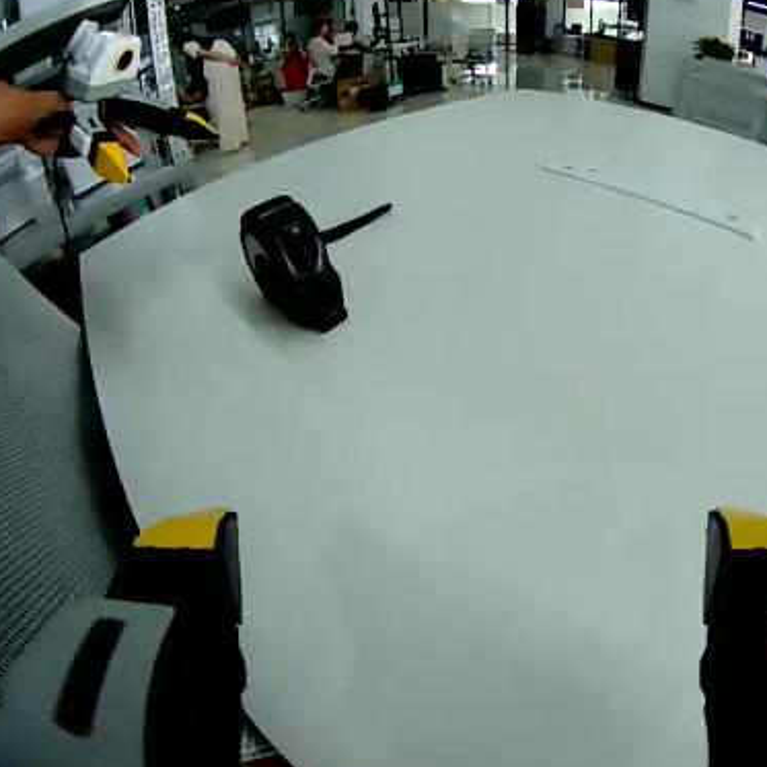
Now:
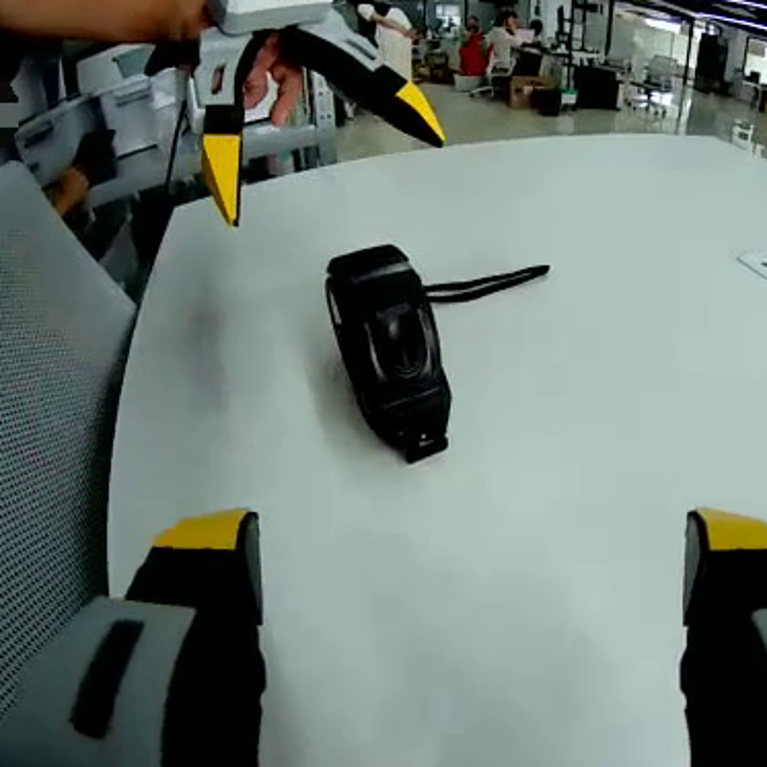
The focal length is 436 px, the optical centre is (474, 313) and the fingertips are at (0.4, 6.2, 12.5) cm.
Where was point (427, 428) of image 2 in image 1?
[330, 299]
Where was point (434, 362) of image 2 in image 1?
[325, 262]
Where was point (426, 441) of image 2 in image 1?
[332, 312]
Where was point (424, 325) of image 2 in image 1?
[315, 235]
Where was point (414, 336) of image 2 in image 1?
[310, 240]
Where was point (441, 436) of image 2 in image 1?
[341, 306]
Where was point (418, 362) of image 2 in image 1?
[314, 259]
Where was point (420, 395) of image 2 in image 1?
[321, 277]
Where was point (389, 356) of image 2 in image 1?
[296, 253]
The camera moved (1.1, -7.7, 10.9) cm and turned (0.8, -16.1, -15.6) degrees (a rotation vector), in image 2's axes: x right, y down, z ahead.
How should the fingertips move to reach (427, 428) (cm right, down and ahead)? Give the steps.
Same point in image 1: (330, 299)
Lens distortion: small
Without the rotation = (330, 299) rotated by (-0.8, 16.1, 15.6) degrees = (464, 285)
Shift in y = 285 - 428 = -143 px
Pixels from centre = 285 - 313 = -28 px
Depth = (focal length * move down - pixels from centre * move ahead) / shift = (436 * (-7.7) - (-28) * 10.9) / (-143) = (-3357.2 - (-305.2)) / (-143) = -3052 / (-143) = 21.3 cm
Right of the camera ~ -2.4 cm
Down from the camera ~ 5.8 cm
Offset = (right, down, depth) - fingertips = (-2.4, 5.8, 21.3) - (0.4, 6.2, 12.5) = (-2.8, -0.4, 8.8) cm
Would the fingertips close on that exact spot? no
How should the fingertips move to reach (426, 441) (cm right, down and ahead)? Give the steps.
Same point in image 1: (332, 312)
Lens distortion: small
Without the rotation = (332, 312) rotated by (-0.8, 16.1, 15.6) degrees = (462, 298)
Shift in y = 298 - 441 = -143 px
Pixels from centre = 298 - 313 = -15 px
Depth = (focal length * move down - pixels from centre * move ahead) / shift = (436 * (-7.7) - (-15) * 10.9) / (-143) = (-3357.2 - (-163.5)) / (-143) = -3193.7 / (-143) = 22.3 cm
Right of the camera ~ -2.6 cm
Down from the camera ~ 6.8 cm
Offset = (right, down, depth) - fingertips = (-2.6, 6.8, 22.3) - (0.4, 6.2, 12.5) = (-3.0, 0.6, 9.8) cm
Would the fingertips close on that exact spot? no
